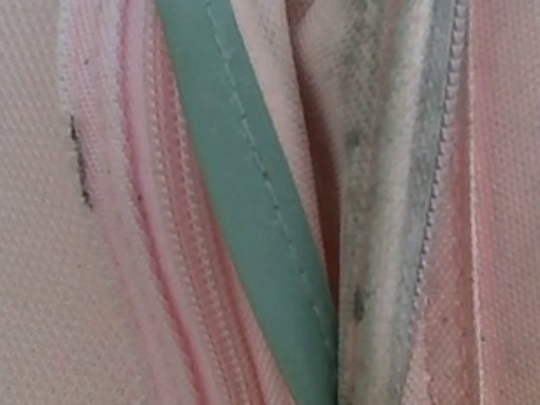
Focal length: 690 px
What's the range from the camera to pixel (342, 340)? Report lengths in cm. 8.0
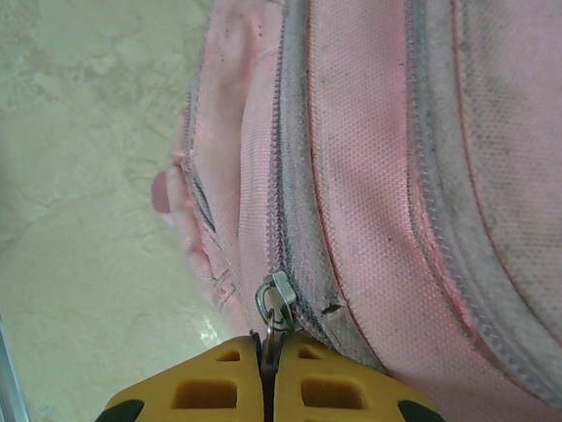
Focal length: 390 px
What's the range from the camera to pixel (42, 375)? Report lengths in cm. 21.7
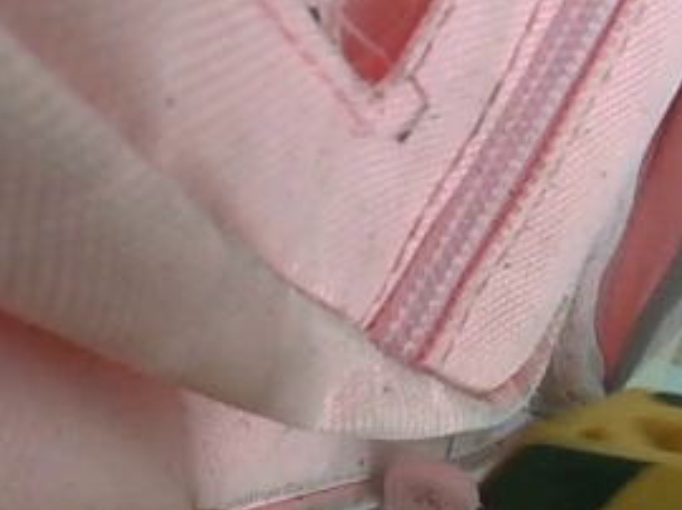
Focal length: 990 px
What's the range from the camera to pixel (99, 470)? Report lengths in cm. 7.5
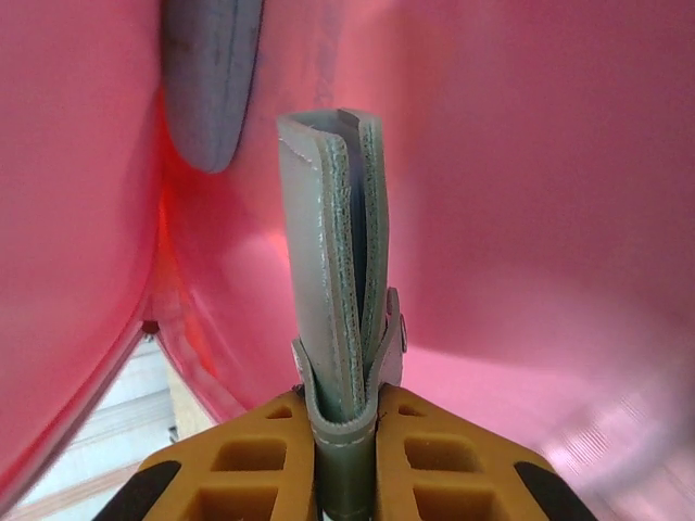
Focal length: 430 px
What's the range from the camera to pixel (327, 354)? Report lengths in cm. 7.1
